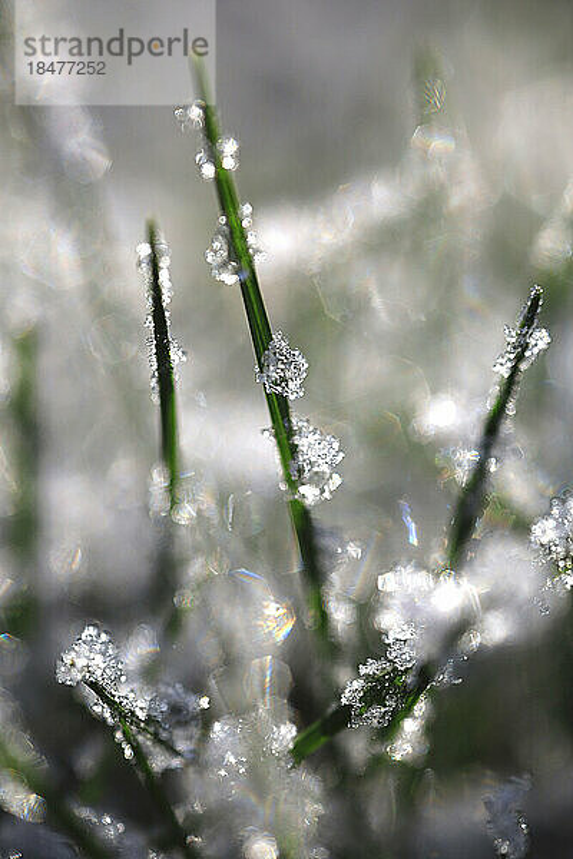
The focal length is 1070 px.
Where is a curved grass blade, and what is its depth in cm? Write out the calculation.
Location: (259, 348)
Edges: (195, 60), (324, 640)
Size in pixels = √((324 − 195)² + (640 − 60)²) = 594 px
Actual size ≈ 5.2 cm
Distance from the camera = focal length × actual size / size in pixels = 1070 × 5.2 / 594 = 9.4 cm
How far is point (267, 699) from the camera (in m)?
0.110
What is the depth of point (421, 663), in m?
0.094
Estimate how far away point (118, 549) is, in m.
0.125
